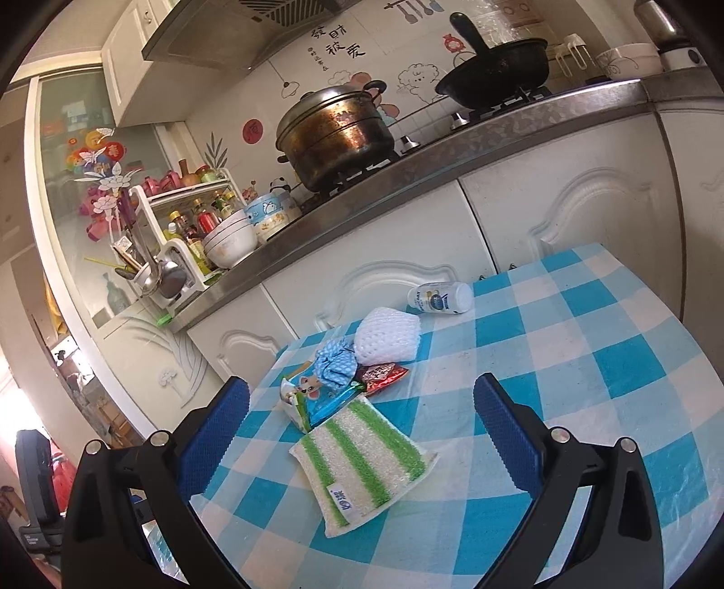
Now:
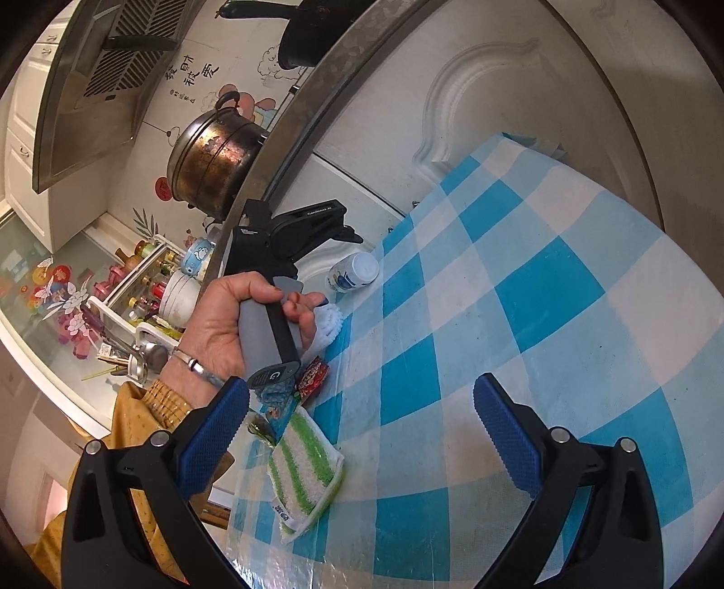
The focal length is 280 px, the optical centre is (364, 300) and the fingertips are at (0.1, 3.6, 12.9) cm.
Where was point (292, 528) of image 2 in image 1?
[347, 519]
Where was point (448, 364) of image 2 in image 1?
[551, 397]
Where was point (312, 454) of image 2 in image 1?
[393, 445]
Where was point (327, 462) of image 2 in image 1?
[419, 456]
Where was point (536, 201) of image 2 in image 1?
[627, 306]
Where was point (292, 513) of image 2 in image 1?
[356, 502]
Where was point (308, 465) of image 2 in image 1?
[386, 455]
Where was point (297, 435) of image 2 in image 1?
[363, 423]
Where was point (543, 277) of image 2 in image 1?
[628, 355]
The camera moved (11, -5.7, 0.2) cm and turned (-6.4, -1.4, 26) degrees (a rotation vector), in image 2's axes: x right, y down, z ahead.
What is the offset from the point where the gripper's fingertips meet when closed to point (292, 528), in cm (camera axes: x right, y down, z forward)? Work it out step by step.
Match in image 1: (347, 519)
Lens distortion: too large to triangulate
Depth ≈ 15.8 cm
Right of the camera ≈ -5.6 cm
Down from the camera ≈ 17.8 cm
From the fingertips = (right, down, depth) − fingertips = (-5.6, 17.8, 15.8) − (0.1, 3.6, 12.9) = (-5.7, 14.2, 2.9) cm
Between the fingers? no
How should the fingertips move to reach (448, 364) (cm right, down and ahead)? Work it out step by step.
Match in image 1: (551, 397)
Lens distortion: too large to triangulate
Depth ≈ 16.9 cm
Right of the camera ≈ 5.4 cm
Down from the camera ≈ 4.1 cm
From the fingertips = (right, down, depth) − fingertips = (5.4, 4.1, 16.9) − (0.1, 3.6, 12.9) = (5.3, 0.5, 4.0) cm
Between the fingers? no
